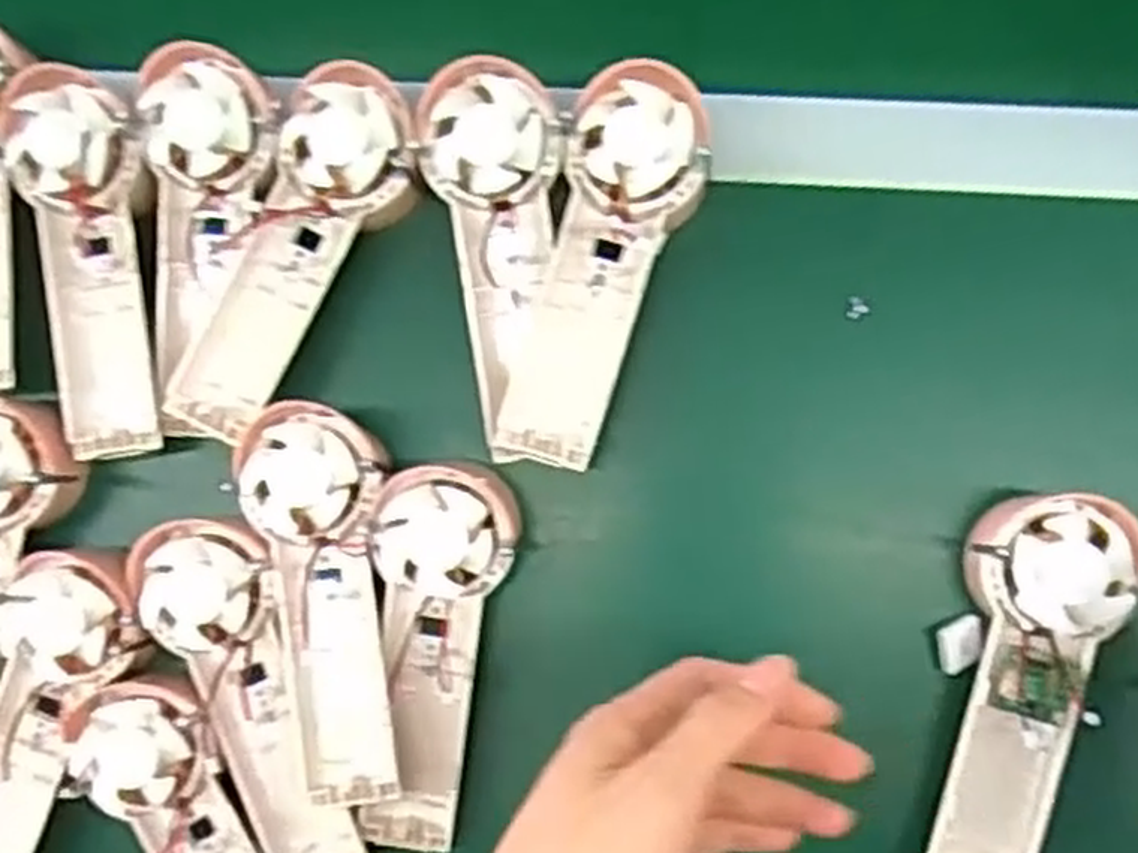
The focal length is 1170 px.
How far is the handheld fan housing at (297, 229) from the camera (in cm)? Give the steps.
Edges: (385, 75), (225, 443)
Physical size ≈ 18.0 cm
Size in the image = √((385 − 225)² + (443 − 75)²) = 401 px
Depth = focal length × physical size / size in the image = 1170 × 18.0 / 401 = 52.5 cm
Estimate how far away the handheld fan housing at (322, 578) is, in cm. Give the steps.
Edges: (310, 401), (322, 803)
Physical size ≈ 17.7 cm
Size in the image = √((322 − 310)² + (803 − 401)²) = 402 px
Depth = focal length × physical size / size in the image = 1170 × 17.7 / 402 = 51.5 cm
